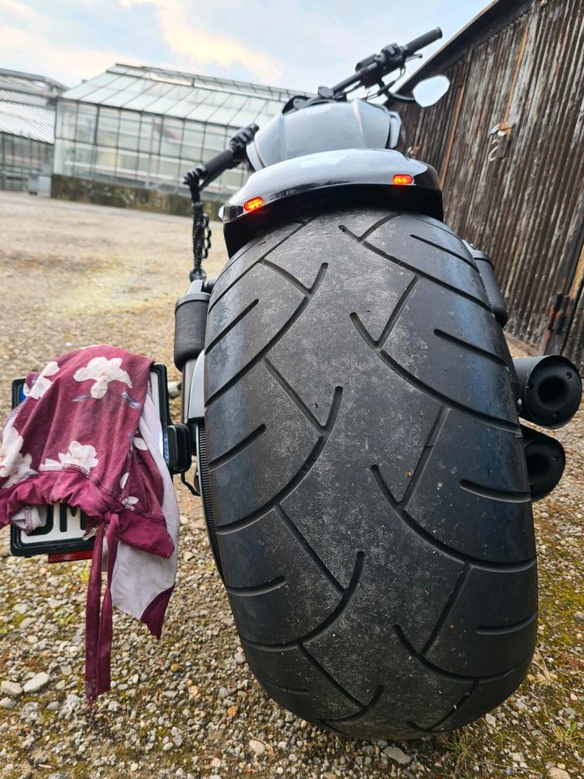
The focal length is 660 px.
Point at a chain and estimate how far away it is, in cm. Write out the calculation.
Position in the image: (199, 241)
Edge pixels: (199, 200), (199, 278)
Size in the image = 278 − 200 = 78 px
Actual size ≈ 26.2 cm
Distance from the camera = focal length × actual size / size in the image = 660 × 26.2 / 78 = 221.7 cm
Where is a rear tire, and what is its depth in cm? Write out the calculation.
Position in the image: (367, 477)
Edge pixels: (331, 213), (408, 737)
Size in the image = √((408 − 331)² + (737 − 213)²) = 530 px
Actual size ≈ 55.7 cm
Distance from the camera = focal length × actual size / size in the image = 660 × 55.7 / 530 = 69.4 cm
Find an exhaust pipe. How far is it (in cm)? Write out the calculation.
Position in the image: (543, 462)
Edge pixels: (536, 430), (547, 494)
Size in the image = √((547 − 536)² + (494 − 430)²) = 65 px
Actual size ≈ 8.4 cm
Distance from the camera = focal length × actual size / size in the image = 660 × 8.4 / 65 = 85.3 cm
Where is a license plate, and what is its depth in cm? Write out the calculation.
Position in the image: (69, 517)
Edge pixels: (32, 556), (161, 364)
Size in the image = √((161 − 32)² + (556 − 364)²) = 231 px
Actual size ≈ 28.7 cm
Distance from the camera = focal length × actual size / size in the image = 660 × 28.7 / 231 = 82.0 cm
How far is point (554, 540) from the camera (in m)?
1.339
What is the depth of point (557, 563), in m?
1.259
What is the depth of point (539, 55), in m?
2.749
